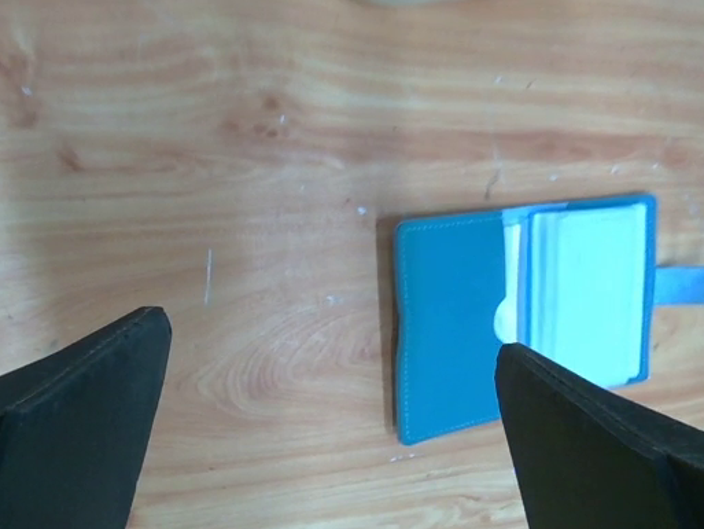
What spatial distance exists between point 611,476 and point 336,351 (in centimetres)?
17.8

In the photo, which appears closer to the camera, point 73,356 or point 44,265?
point 73,356

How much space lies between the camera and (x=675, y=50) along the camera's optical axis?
317 mm

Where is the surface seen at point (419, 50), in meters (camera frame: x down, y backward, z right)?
(-0.092, -0.258, 0.029)

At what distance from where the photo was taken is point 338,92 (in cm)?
24.6

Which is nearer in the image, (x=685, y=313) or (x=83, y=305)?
(x=83, y=305)

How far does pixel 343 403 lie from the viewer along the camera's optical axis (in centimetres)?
26.8

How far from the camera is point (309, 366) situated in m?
0.258

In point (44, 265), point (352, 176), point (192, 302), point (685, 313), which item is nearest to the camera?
point (44, 265)

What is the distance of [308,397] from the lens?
0.853 ft

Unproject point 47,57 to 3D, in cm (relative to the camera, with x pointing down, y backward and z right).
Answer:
(-7.2, -20.1, -10.6)

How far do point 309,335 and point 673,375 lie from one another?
0.232 m

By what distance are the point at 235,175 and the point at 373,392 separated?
4.59 inches

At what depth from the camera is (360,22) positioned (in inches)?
9.65

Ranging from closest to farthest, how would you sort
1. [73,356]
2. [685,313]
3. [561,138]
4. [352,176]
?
[73,356] < [352,176] < [561,138] < [685,313]

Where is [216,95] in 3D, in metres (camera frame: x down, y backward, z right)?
(-0.065, -0.226, -0.052)

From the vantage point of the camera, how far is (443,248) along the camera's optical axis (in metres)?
0.266

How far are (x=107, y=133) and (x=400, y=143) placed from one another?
12.0cm

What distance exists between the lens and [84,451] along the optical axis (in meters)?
0.110

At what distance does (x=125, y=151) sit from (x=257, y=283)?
0.072 metres

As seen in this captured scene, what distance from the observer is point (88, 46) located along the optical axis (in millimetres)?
206

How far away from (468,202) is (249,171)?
10.5cm
